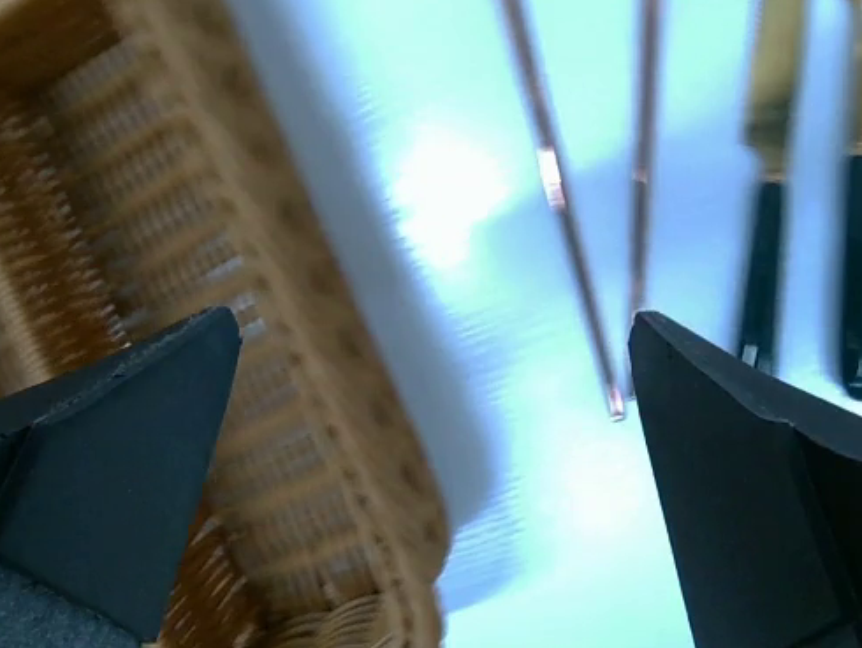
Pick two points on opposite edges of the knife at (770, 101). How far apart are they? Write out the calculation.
Actual span ≈ 1.6 cm
Endpoints: (746, 99), (793, 103)
Apparent span = √((793 − 746)² + (103 − 99)²) = 47 px
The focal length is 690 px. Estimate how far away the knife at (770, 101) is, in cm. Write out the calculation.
Depth = focal length × actual span / apparent span = 690 × 1.6 / 47 = 23.5 cm
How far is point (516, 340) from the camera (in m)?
0.264
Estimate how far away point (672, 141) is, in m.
0.244
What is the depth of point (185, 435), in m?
0.123
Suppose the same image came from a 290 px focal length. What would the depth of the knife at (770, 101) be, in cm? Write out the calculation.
Depth = focal length × actual span / apparent span = 290 × 1.6 / 47 = 9.9 cm
